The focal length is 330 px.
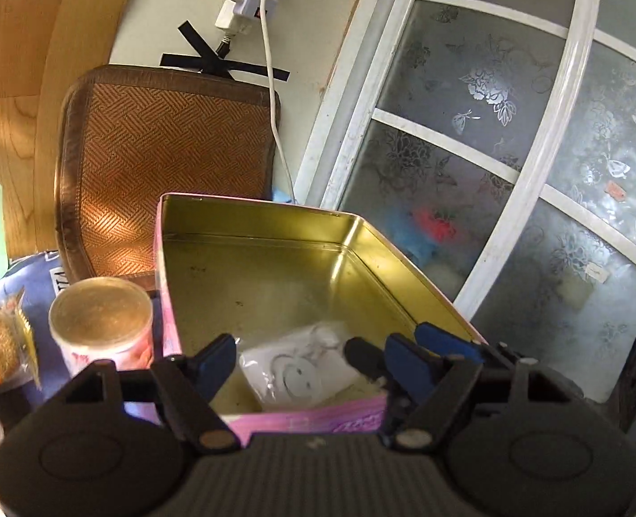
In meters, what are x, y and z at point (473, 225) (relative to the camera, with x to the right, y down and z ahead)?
(0.256, -0.055, 0.504)

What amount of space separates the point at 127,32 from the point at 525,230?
2.008 feet

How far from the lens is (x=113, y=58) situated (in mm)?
306

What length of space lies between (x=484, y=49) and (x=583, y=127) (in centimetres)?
21.6

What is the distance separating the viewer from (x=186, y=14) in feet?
1.108

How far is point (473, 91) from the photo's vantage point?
45.8 cm

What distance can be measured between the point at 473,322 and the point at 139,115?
58.2 cm

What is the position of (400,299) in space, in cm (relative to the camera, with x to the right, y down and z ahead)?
(11.2, 5.6, 44.2)

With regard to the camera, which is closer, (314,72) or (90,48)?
(90,48)

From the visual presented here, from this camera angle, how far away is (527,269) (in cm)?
42.5

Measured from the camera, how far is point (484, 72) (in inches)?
17.18

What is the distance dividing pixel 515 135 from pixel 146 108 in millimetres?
531

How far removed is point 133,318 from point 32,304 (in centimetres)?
15.0

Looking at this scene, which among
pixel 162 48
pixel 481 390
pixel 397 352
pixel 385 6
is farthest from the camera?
pixel 385 6

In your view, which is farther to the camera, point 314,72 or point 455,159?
point 314,72

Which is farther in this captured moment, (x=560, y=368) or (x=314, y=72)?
(x=314, y=72)

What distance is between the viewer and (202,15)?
354 mm

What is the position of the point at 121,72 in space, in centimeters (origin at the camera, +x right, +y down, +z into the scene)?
(-24.7, -23.6, 31.6)

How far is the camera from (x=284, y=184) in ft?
2.128

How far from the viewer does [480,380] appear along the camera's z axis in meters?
0.084

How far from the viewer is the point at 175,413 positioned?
0.066 metres

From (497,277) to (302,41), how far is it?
514 millimetres

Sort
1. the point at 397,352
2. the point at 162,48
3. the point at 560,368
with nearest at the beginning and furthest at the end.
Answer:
the point at 397,352 → the point at 162,48 → the point at 560,368
